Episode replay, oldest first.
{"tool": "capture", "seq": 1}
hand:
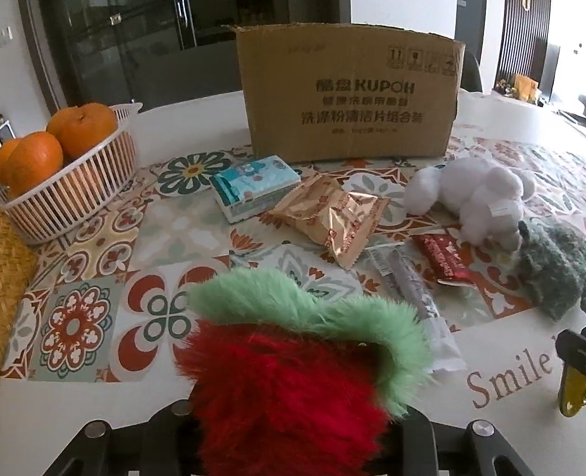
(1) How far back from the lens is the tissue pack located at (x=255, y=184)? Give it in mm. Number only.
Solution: 258
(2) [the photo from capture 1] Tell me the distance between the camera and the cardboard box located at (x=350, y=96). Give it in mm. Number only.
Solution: 273
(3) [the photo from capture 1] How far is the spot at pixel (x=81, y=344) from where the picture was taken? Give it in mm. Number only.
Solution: 180
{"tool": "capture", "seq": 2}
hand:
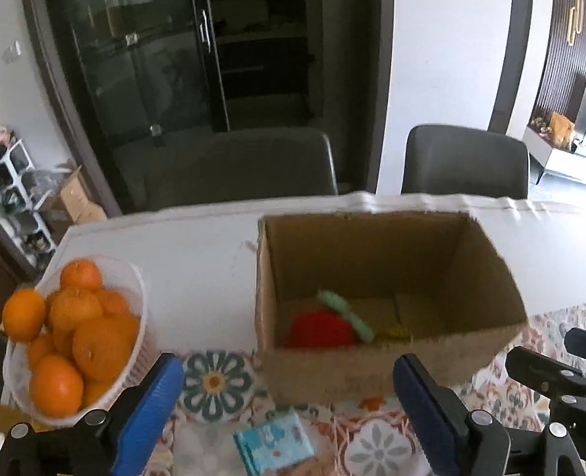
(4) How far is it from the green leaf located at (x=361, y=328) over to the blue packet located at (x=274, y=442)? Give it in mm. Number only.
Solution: 150
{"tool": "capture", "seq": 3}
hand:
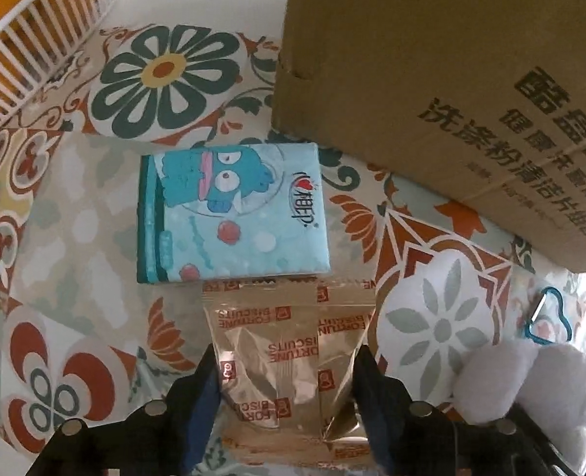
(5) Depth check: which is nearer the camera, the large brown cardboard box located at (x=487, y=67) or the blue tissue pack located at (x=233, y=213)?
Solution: large brown cardboard box
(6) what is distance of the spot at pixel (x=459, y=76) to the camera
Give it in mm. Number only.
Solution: 70
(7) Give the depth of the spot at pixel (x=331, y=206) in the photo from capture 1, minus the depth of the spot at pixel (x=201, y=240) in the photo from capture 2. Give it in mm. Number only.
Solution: -279
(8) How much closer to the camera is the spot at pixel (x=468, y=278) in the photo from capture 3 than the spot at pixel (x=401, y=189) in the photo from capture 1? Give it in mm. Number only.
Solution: 149
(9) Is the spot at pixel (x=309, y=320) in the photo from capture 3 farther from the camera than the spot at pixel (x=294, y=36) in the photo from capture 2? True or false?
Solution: False.
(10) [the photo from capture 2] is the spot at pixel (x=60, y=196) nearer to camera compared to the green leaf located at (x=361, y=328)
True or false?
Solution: False.
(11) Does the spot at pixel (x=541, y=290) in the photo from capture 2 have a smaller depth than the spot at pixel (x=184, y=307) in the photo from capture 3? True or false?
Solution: False.
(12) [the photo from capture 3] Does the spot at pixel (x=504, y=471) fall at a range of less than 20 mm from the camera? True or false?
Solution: False.
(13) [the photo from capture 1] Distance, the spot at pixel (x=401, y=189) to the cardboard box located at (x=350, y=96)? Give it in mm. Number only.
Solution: 107
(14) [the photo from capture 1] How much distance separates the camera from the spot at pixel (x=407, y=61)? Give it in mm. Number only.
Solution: 248
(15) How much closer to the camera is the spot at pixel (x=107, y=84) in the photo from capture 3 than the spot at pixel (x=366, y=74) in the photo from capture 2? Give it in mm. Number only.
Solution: 1188
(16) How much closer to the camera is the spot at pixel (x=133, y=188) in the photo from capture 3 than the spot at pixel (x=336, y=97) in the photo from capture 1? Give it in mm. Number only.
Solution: 143
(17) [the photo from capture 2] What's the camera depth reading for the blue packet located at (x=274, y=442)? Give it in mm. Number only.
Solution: 249
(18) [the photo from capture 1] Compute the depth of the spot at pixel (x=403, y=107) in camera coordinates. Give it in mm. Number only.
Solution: 284
